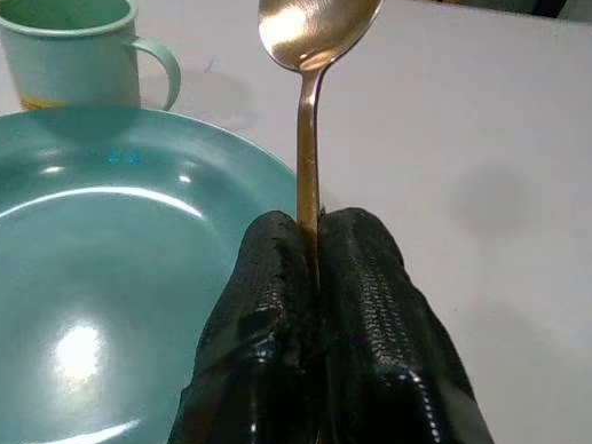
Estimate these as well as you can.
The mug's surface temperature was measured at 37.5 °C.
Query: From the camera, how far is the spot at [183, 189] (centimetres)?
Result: 24.8
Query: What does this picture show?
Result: A black two-fingered gripper holds a gold-coloured spoon over a white table, with a teal plate and a light green mug to the left.
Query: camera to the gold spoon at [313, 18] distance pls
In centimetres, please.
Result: 12.9
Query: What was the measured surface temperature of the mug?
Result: The mug's surface temperature was measured at 37.5 °C.
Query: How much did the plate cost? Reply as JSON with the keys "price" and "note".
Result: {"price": null, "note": "The photo can't show what the plate cost."}
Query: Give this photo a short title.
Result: Gripper holding a gold spoon
